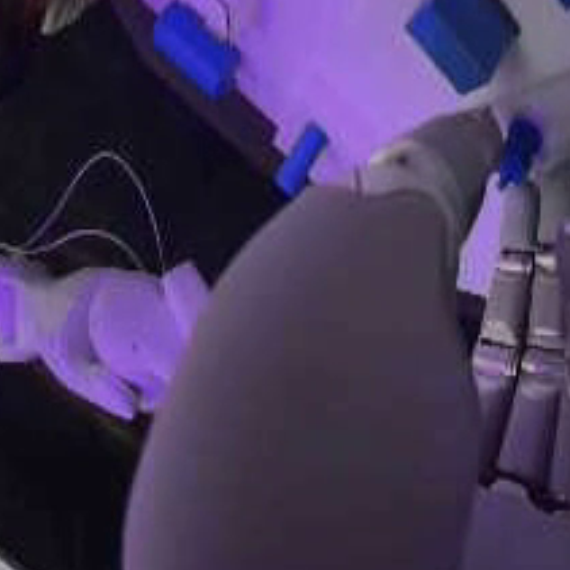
Calculate the distance from the surface at (341, 20) to the surface at (528, 31).
a) 143 millimetres
b) 79 millimetres
c) 44 millimetres
d) 258 millimetres
Answer:
b
Out of the surface at (341, 20) and the surface at (528, 31), which one is the farther away?
a) the surface at (528, 31)
b) the surface at (341, 20)
Answer:
b
The surface at (174, 203) closer than the surface at (487, 39)?
a) No
b) Yes
Answer:
a
Where along the depth axis is the surface at (155, 152), counting from the camera?
a) 614 millimetres
b) 312 millimetres
Answer:
a
depth of the surface at (233, 185)
a) 338 millimetres
b) 657 millimetres
Answer:
b
For the log: distance between the surface at (233, 185) and the surface at (174, 203)?
a) 227 millimetres
b) 107 millimetres
Answer:
b
